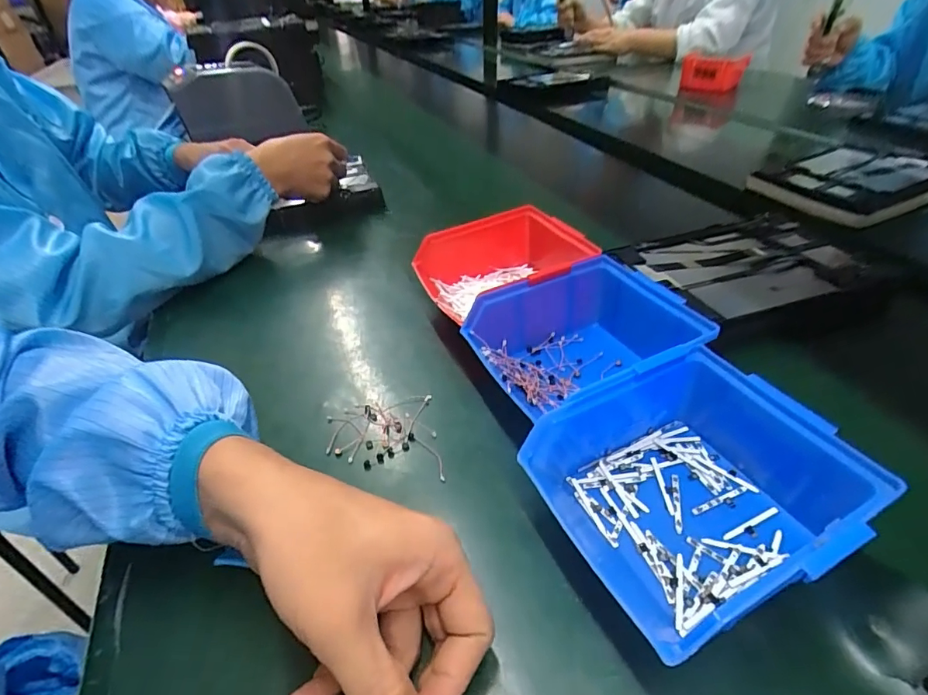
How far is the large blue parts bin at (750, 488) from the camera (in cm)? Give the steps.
Edges: (600, 581), (833, 425)
True span ≈ 15.3 cm
Span in pixels = sqrt((833 - 600)^2 + (581 - 425)^2) = 280 px
Focal length ≈ 480 px
Depth = focal length * true span / span in pixels = 480 * 15.3 / 280 = 26.2 cm
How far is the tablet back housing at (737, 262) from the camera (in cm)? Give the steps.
Edges: (607, 253), (869, 285)
True span ≈ 25.7 cm
Span in pixels = sqrt((869 - 607)^2 + (285 - 253)^2) = 264 px
Depth = focal length * true span / span in pixels = 480 * 25.7 / 264 = 46.7 cm
